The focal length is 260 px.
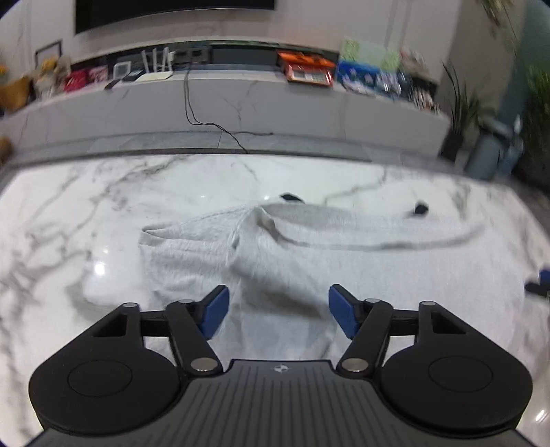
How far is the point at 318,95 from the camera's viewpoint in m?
1.142

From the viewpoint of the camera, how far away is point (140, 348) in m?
0.060

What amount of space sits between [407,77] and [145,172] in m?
1.533

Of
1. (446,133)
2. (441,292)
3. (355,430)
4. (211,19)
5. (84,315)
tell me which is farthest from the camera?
(446,133)

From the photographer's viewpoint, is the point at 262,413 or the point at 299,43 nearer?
the point at 262,413

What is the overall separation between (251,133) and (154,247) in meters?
1.170

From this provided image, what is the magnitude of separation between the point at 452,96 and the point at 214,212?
178.9 centimetres

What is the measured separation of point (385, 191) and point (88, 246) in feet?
1.201

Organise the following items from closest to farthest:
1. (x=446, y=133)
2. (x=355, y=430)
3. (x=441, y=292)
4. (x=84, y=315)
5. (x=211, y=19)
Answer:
1. (x=355, y=430)
2. (x=84, y=315)
3. (x=441, y=292)
4. (x=211, y=19)
5. (x=446, y=133)

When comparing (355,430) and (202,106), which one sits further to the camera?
(202,106)

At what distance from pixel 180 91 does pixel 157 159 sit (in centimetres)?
96.1

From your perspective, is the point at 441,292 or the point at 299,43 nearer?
the point at 441,292

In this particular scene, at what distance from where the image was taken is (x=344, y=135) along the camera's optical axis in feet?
4.287

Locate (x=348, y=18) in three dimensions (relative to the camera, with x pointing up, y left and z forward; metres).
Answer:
(1.140, -0.369, 1.017)

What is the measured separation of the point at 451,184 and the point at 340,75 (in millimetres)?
1124

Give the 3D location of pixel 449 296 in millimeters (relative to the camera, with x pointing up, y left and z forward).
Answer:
(-71, -177, 221)

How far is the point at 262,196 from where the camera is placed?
289mm

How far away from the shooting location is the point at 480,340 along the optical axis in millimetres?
57

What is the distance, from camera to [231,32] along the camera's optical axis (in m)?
1.045

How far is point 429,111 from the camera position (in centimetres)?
120.5

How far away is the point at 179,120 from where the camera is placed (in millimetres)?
1147

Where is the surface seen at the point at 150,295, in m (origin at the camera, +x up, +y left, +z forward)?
(-0.053, 0.104, 0.182)

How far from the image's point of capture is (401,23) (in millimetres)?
998
